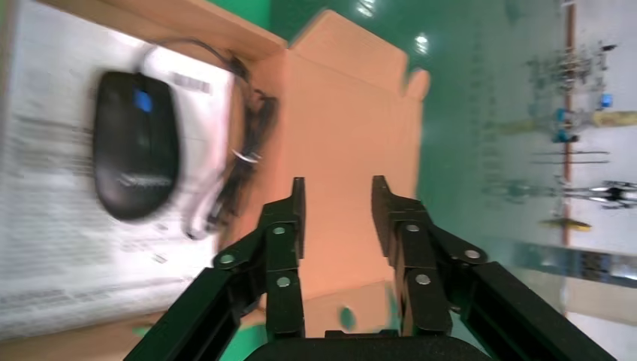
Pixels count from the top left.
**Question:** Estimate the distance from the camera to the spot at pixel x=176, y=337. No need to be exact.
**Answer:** around 82 millimetres

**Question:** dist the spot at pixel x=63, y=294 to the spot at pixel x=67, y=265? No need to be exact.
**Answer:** around 19 millimetres

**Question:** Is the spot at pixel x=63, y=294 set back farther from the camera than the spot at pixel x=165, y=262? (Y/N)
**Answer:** N

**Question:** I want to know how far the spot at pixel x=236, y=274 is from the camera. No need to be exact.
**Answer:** around 106 millimetres

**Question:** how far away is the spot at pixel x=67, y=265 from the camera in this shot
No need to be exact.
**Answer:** around 224 millimetres

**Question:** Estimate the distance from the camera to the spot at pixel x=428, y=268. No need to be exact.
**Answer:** around 104 millimetres

